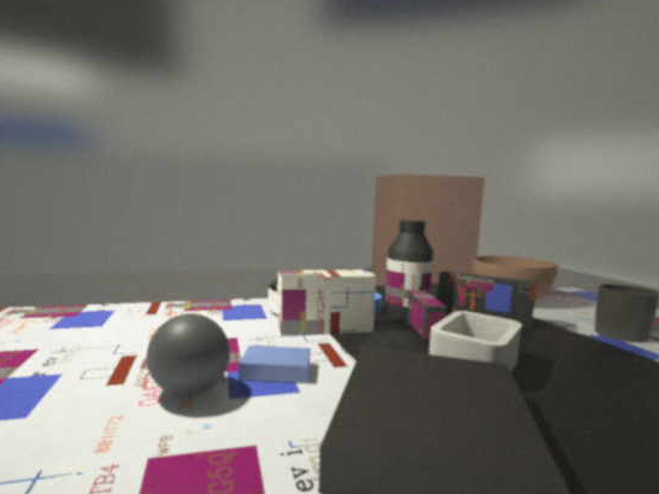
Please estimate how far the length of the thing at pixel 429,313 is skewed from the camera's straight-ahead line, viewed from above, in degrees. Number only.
4
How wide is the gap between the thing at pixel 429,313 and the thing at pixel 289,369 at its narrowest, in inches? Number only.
5
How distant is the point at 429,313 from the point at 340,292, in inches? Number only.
4
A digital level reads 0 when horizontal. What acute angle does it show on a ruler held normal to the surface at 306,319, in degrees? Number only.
0
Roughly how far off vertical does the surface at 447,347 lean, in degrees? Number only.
0
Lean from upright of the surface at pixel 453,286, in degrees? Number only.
0
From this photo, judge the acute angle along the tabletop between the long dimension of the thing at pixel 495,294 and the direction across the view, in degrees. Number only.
28
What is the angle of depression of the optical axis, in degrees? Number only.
7
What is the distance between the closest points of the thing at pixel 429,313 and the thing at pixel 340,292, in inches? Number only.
2
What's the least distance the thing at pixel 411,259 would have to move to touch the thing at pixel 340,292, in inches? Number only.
2
